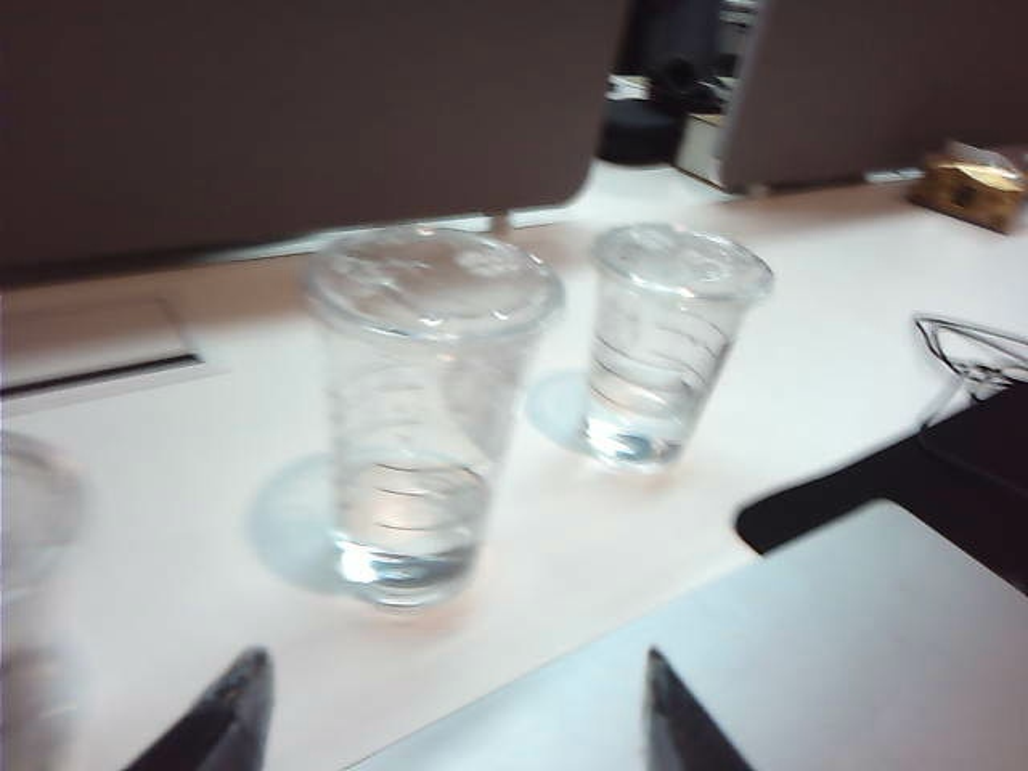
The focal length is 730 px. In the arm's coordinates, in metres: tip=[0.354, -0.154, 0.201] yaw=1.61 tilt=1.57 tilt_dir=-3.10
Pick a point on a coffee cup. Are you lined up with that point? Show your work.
Coffee cup: at (426, 416)
Where the gripper would land if lowered straight down: below the picture
Gap right in the picture ≈ -0.025 m
Gap up in the picture ≈ 0.157 m
Picture right, in the arm's axes = (cos(yaw), sin(yaw)) = (cos(1.61), sin(1.61)) = (-0.039, 0.999)
Picture up, in the arm's axes = (-sin(yaw), cos(yaw)) = (-0.999, -0.039)
Move = gap right × picture right + gap up × picture up = -0.025 × (-0.039, 0.999) + 0.157 × (-0.999, -0.039) = (-0.156, -0.031) m
Target = tip + move = (0.354, -0.154) + (-0.156, -0.031) = (0.198, -0.185) m
Length of the move = √((-0.156)² + (-0.031)²) = 0.159 m
Lined up (within 0.02 m)? 0.159 ≥ 0.02, so no
